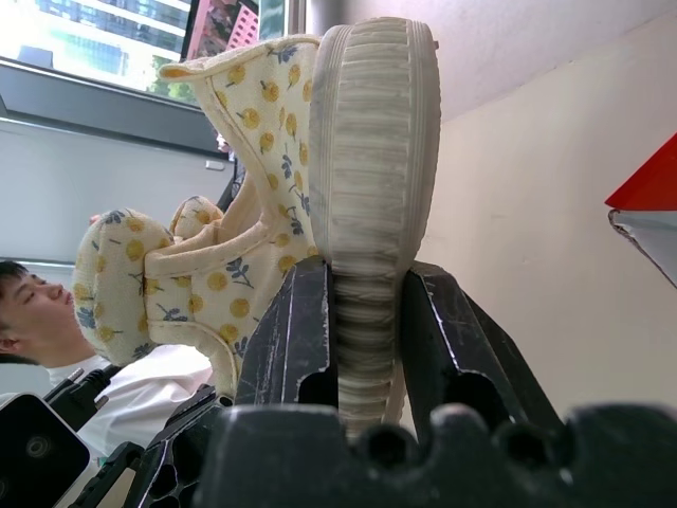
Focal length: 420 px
Would the ribbed sole @ (373, 137) be more than 5 centimeters from the camera in this shot? Yes or no?
Answer:
Yes
Is the spot at (403, 159) nearer than 3 centimeters to the camera or not? Yes or no?
Answer:
No
Which one is closer up, the spot at (327, 43) or the spot at (144, 338)?
Answer:
The spot at (327, 43)
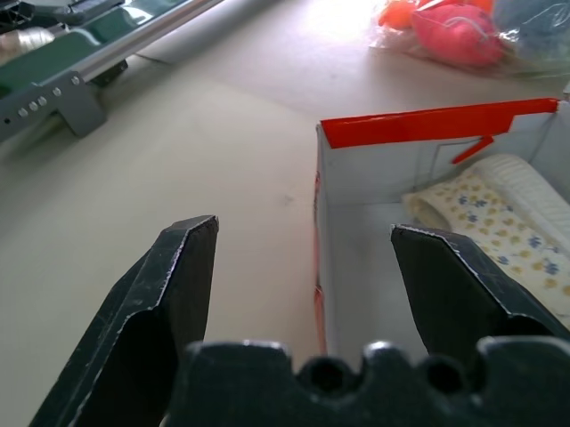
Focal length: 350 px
Would the red-edged wall @ (419, 124) be more than 9.9 centimeters from the camera in this shot? Yes or no?
Answer:
Yes
Is the cream shoe @ (502, 238) nearer than 40 centimeters to the camera or not? Yes or no?
Answer:
Yes
Which one is closer up, the spot at (555, 372) or the spot at (417, 269)?
Answer:
The spot at (555, 372)
